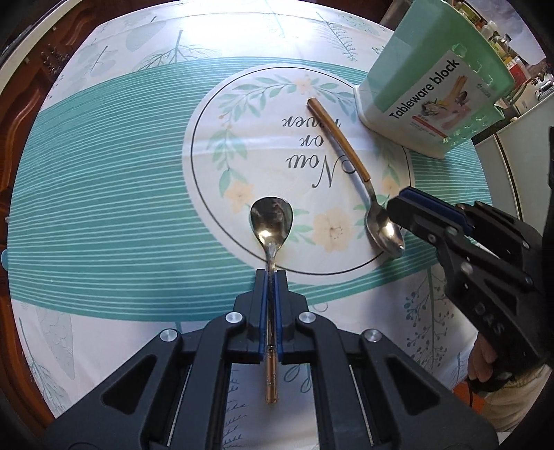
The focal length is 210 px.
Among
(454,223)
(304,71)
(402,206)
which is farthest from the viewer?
(304,71)

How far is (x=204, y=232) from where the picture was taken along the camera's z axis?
0.131 m

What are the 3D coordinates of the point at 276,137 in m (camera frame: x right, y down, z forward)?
(0.003, -0.061, 0.153)

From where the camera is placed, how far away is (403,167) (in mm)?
166

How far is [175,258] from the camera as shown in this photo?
12.4 centimetres

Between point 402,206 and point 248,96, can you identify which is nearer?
point 402,206

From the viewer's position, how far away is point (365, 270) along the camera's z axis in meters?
0.141

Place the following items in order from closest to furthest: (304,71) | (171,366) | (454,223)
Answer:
(171,366) < (454,223) < (304,71)

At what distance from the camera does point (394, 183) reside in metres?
0.161

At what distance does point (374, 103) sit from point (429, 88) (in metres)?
0.057

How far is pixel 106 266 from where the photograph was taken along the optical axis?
0.113m

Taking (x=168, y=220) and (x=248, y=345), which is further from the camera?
(x=168, y=220)

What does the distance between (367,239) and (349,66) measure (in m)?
0.201

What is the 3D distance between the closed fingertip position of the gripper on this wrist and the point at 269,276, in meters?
0.011

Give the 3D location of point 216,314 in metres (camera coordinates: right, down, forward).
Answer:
(-0.035, 0.060, 0.121)

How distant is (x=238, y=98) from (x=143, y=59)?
13.4cm

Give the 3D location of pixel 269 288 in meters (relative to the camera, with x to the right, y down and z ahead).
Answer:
(-0.002, 0.037, 0.110)

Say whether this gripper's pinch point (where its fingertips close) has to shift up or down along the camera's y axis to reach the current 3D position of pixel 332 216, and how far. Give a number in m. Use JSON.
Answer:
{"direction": "up", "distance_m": 0.037}

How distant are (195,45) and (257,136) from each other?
0.147 metres

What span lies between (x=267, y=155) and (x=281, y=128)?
27 mm

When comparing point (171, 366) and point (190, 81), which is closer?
point (171, 366)

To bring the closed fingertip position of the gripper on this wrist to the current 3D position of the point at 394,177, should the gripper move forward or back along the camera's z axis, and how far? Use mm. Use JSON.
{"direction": "forward", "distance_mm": 31}

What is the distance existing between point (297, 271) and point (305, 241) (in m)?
0.021

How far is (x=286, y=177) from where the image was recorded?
147mm

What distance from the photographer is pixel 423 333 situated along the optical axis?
13.6 centimetres

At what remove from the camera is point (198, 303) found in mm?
120

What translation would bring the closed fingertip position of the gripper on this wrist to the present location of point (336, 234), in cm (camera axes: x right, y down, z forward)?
(4.5, -2.4, 1.3)
